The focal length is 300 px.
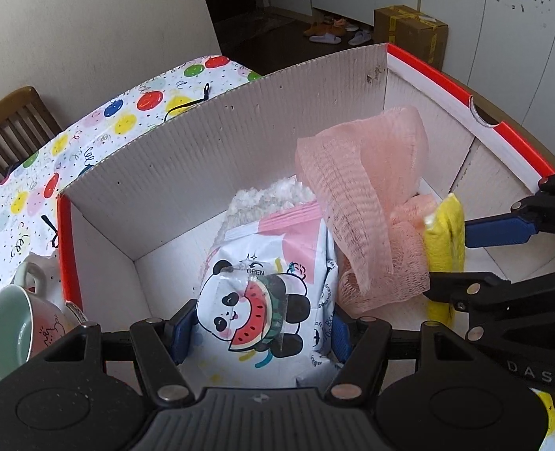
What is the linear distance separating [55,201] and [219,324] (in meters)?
0.323

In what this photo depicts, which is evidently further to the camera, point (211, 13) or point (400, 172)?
point (211, 13)

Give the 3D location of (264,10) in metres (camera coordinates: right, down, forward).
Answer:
(-0.088, -2.081, 2.309)

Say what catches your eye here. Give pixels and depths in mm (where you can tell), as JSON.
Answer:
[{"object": "tilted cup", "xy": [10, 327]}, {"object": "dotted tablecloth", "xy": [113, 129], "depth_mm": 354}, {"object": "panda wipes pack", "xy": [258, 287], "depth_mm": 123}, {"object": "white box", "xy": [223, 145], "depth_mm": 200}]

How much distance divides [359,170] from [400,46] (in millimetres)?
1602

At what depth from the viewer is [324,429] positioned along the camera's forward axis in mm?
45

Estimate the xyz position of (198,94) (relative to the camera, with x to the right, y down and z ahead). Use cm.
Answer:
(-10.5, -17.7, 36.2)

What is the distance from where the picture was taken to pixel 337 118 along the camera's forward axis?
0.763 feet

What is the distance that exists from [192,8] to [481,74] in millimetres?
1456

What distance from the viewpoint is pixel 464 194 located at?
0.664 ft

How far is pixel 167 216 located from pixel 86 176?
7.6cm

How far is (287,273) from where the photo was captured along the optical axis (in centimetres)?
12.3

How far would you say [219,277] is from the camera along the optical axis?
12.9cm

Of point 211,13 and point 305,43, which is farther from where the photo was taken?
point 211,13

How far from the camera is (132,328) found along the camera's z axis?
0.087 metres

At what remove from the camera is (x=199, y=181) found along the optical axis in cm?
21.1

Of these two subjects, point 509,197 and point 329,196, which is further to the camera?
point 509,197

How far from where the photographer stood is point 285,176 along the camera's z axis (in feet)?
0.841
